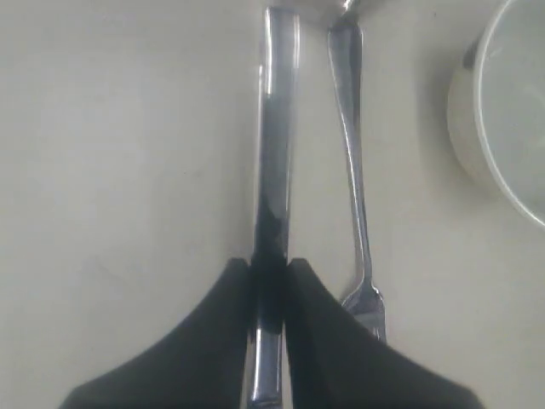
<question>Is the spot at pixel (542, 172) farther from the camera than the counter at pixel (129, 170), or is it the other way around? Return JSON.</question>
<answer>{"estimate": "spot at pixel (542, 172)"}</answer>
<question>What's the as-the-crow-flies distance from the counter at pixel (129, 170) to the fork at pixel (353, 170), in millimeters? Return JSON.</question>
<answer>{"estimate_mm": 112}</answer>
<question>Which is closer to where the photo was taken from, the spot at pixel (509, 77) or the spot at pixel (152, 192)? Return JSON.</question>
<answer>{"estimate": "spot at pixel (152, 192)"}</answer>
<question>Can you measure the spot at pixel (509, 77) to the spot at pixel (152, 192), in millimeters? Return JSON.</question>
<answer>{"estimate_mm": 209}</answer>
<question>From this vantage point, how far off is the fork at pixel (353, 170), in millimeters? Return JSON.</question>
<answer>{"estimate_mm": 221}</answer>
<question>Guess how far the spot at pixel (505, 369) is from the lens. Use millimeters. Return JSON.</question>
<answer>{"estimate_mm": 241}</answer>
